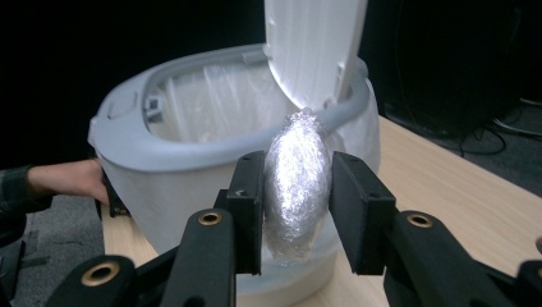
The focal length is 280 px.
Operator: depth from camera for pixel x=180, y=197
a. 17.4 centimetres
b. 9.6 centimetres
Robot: a. 17.4 centimetres
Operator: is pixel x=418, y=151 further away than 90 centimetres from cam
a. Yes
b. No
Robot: b. No
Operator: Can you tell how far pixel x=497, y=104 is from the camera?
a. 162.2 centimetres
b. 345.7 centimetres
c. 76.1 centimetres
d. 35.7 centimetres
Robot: a. 162.2 centimetres
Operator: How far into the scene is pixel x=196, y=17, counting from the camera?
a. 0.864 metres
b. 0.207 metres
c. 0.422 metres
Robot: a. 0.864 metres
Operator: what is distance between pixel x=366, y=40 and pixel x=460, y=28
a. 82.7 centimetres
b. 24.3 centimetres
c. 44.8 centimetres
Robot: c. 44.8 centimetres
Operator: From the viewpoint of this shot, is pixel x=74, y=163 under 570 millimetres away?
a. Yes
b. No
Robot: a. Yes
